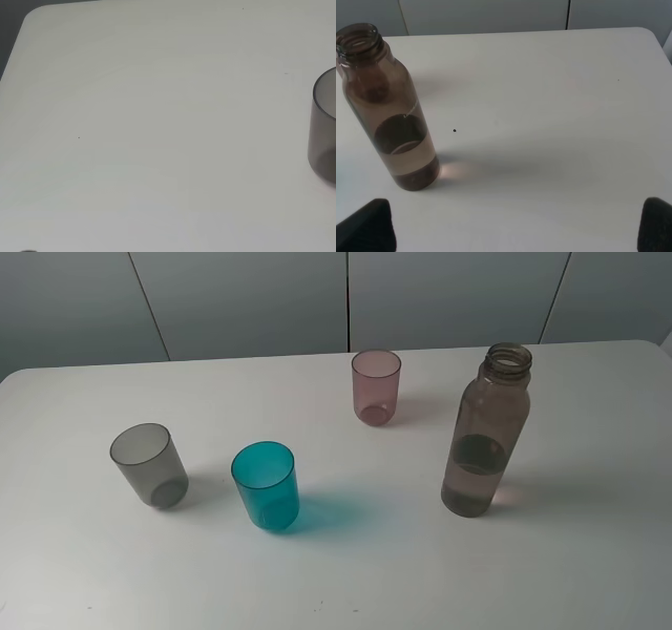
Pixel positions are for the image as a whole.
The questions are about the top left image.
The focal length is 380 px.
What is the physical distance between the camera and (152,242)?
386mm

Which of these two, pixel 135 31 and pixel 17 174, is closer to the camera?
pixel 17 174

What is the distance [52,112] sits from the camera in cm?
52.9

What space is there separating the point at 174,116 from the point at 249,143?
0.104 metres

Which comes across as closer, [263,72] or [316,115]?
[316,115]

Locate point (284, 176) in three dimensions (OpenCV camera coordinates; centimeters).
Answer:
(12.6, 5.5, 41.3)

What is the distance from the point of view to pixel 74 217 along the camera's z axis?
0.418 metres

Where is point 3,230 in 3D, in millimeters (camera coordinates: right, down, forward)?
(-178, 114, 421)

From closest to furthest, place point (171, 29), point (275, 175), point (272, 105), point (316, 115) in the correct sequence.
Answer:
point (316, 115) → point (275, 175) → point (272, 105) → point (171, 29)

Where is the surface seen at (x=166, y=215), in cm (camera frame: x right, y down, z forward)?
(-0.2, 9.5, 40.3)

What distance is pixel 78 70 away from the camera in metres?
0.581

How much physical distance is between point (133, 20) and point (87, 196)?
333mm

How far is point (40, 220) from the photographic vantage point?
1.386 feet

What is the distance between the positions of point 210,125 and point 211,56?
130 mm

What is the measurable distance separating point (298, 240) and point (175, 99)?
236mm

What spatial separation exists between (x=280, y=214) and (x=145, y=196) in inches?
5.67

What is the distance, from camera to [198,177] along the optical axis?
42.8cm

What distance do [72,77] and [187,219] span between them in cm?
29.3

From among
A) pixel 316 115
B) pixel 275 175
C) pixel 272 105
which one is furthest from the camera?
pixel 272 105

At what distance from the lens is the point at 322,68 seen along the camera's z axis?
1.665 feet

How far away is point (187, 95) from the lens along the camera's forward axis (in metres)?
0.512

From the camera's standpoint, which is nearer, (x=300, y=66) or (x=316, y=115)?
(x=316, y=115)

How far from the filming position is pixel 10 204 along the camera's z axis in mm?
442
